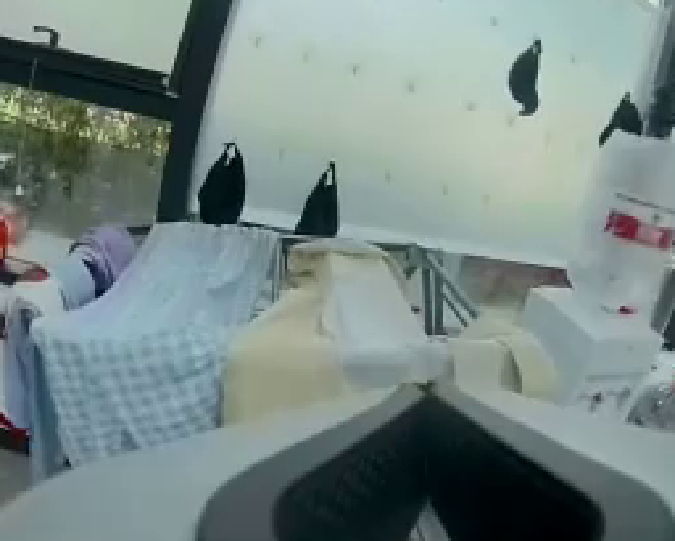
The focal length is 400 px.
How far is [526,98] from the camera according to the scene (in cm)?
121.9

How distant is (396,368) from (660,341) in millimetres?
831

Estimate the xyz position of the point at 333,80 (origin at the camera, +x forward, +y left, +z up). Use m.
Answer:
(1.129, 0.028, 0.569)

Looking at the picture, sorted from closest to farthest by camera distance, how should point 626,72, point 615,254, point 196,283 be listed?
1. point 196,283
2. point 615,254
3. point 626,72

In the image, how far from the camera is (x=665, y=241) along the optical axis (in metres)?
0.76

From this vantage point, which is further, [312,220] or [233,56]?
[312,220]

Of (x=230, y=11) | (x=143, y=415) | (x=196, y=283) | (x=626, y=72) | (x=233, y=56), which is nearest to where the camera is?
(x=143, y=415)

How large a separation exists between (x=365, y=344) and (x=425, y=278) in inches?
19.80

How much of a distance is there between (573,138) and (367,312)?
1.25 metres

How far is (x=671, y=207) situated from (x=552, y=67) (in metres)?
0.76

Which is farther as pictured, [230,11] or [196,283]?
[230,11]

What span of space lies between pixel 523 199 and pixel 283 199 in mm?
890

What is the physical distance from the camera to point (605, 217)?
2.680 ft

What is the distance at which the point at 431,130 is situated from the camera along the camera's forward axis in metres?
1.24

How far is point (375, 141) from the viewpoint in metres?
1.23

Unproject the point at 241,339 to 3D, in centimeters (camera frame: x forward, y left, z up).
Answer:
(51.9, 12.1, -8.7)

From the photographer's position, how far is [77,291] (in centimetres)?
61.7

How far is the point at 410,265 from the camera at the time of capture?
96.5 centimetres

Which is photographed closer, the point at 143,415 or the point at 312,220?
the point at 143,415

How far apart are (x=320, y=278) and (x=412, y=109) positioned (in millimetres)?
725

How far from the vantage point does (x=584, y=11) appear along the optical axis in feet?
3.61

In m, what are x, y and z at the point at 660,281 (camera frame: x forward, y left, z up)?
(0.818, -0.809, -0.060)

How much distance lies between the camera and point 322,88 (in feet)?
3.73
